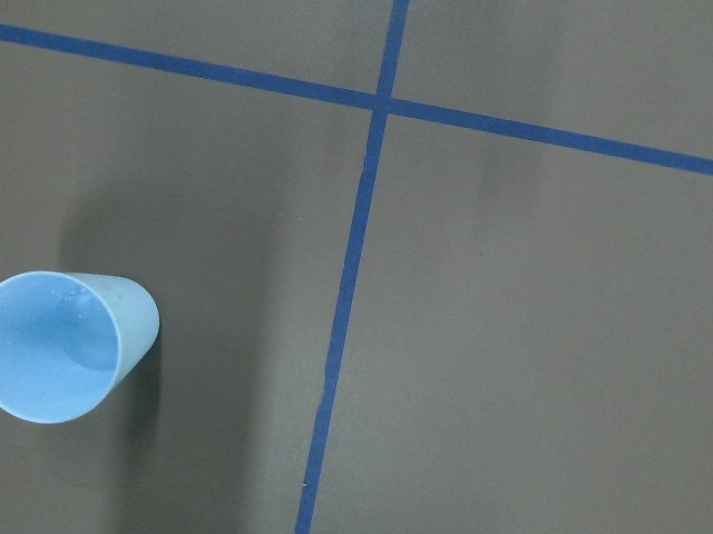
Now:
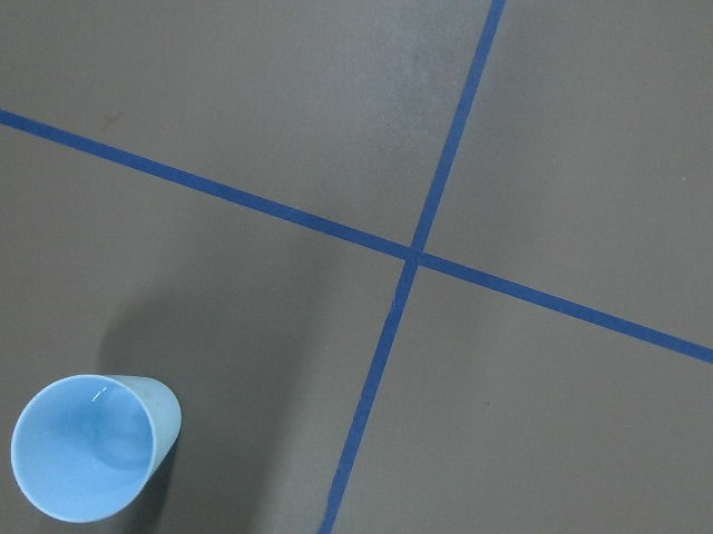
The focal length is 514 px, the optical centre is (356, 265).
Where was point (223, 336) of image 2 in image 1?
[185, 222]
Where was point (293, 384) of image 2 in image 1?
[270, 262]
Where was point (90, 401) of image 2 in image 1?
[53, 302]
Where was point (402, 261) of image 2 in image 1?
[369, 112]
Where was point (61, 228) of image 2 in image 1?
out of view
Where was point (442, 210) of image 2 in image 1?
[407, 46]
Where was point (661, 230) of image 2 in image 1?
[659, 34]
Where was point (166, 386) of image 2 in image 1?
[135, 282]
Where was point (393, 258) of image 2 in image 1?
[359, 110]
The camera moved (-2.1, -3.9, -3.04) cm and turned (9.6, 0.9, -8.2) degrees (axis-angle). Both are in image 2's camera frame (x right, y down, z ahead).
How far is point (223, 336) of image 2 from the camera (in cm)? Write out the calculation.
In image 1: (185, 222)
Lens distortion: small
With the camera's turn undone = (185, 222) rotated by (-9.6, -0.9, 8.2) degrees = (178, 283)
Disparity in y = 283 − 336 = -53 px
Pixels from centre = 283 − 265 = 18 px
Depth = (focal length × move down − pixels from centre × move ahead) / disparity = (514 × (-3.9) − 18 × (-3.04)) / (-53) = (-2004.6 − (-54.72)) / (-53) = -1949.88 / (-53) = 36.8 cm
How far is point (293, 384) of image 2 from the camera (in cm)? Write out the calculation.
In image 1: (270, 262)
Lens distortion: small
With the camera's turn undone = (270, 262) rotated by (-9.6, -0.9, 8.2) degrees = (256, 336)
Disparity in y = 336 − 384 = -48 px
Pixels from centre = 336 − 265 = 71 px
Depth = (focal length × move down − pixels from centre × move ahead) / disparity = (514 × (-3.9) − 71 × (-3.04)) / (-48) = (-2004.6 − (-215.84)) / (-48) = -1788.76 / (-48) = 37.3 cm
